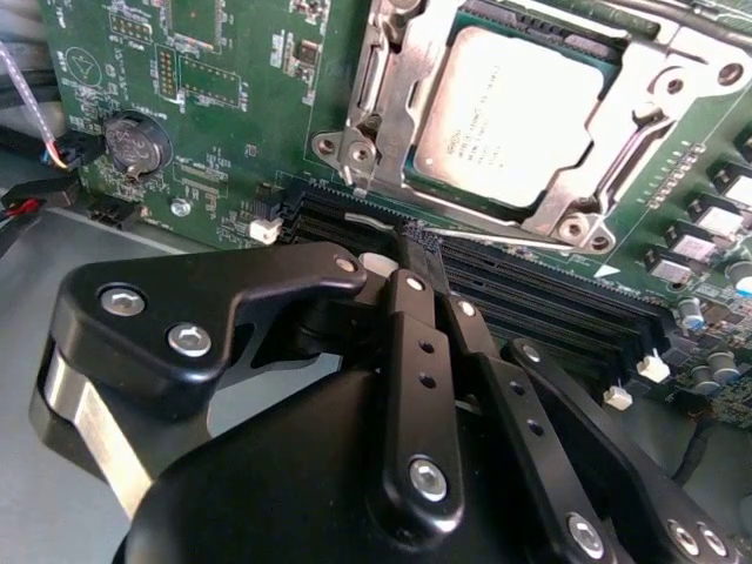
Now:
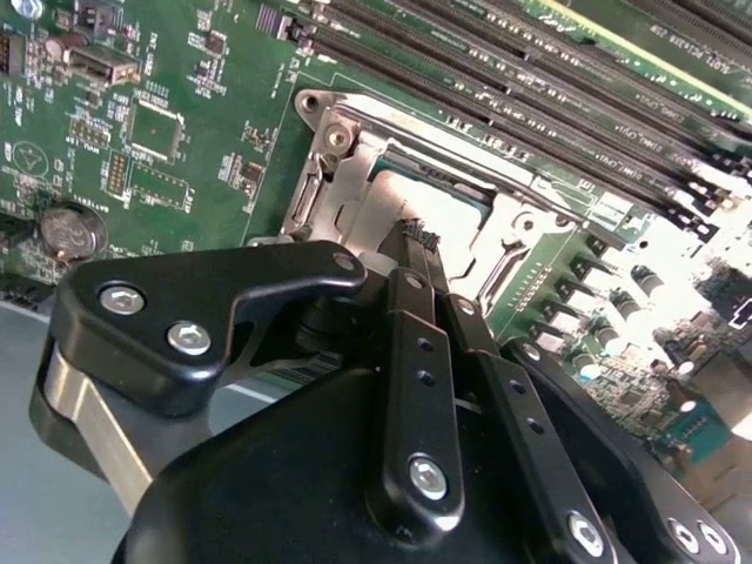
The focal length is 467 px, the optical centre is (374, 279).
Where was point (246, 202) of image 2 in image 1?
[305, 92]
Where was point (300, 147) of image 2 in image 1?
[359, 10]
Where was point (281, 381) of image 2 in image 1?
hidden
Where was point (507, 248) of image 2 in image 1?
[639, 123]
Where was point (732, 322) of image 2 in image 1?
out of view
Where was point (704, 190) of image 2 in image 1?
out of view
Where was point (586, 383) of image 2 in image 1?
[743, 299]
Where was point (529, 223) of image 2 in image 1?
[676, 84]
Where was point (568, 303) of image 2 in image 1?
[726, 195]
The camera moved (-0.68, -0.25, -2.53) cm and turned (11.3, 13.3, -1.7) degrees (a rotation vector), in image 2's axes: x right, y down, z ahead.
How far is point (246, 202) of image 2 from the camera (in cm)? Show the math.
Same point in image 1: (305, 92)
Lens distortion: small
Without the rotation = (305, 92) rotated by (-11.3, -13.3, 1.7) degrees = (200, 181)
Disparity in x = 200 - 246 = -46 px
Pixels from centre = 200 - 374 = -174 px
Depth = (focal length * move right - pixels from centre * move ahead) / disparity = (467 * (-0.68) - (-174) * (-2.53)) / (-46) = (-317.56 - 440.22) / (-46) = -757.78 / (-46) = 16.5 cm
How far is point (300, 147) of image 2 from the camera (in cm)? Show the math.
Same point in image 1: (359, 10)
Lens distortion: small
Without the rotation = (359, 10) rotated by (-11.3, -13.3, 1.7) degrees = (260, 114)
Disparity in x = 260 - 300 = -40 px
Pixels from centre = 260 - 374 = -114 px
Depth = (focal length * move right - pixels from centre * move ahead) / disparity = (467 * (-0.68) - (-114) * (-2.53)) / (-40) = (-317.56 - 288.42) / (-40) = -605.98 / (-40) = 15.1 cm
